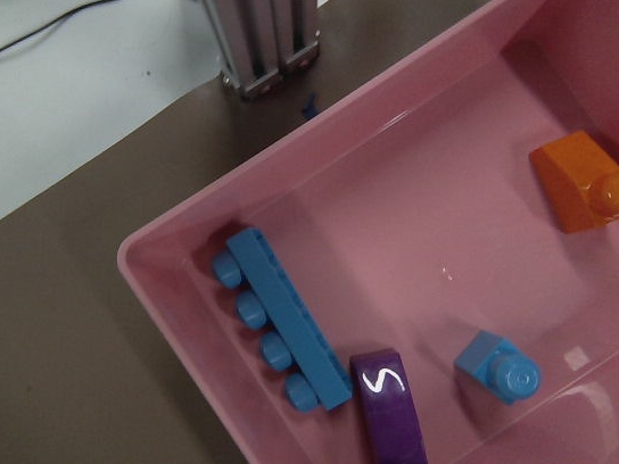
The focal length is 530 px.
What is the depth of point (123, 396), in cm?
37.3
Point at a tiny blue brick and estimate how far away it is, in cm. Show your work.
Position in the image: (492, 359)
Edge pixels: (487, 387), (516, 347)
Apparent size = √((516 − 487)² + (387 − 347)²) = 49 px
Real size ≈ 3.1 cm
Depth = focal length × real size ÷ apparent size = 530 × 3.1 ÷ 49 = 33.5 cm
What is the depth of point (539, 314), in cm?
35.8
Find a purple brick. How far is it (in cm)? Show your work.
Position in the image: (380, 379)
Edge pixels: (371, 440), (419, 427)
Apparent size = √((419 − 371)² + (440 − 427)²) = 50 px
Real size ≈ 3.1 cm
Depth = focal length × real size ÷ apparent size = 530 × 3.1 ÷ 50 = 32.9 cm
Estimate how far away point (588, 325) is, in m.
0.36
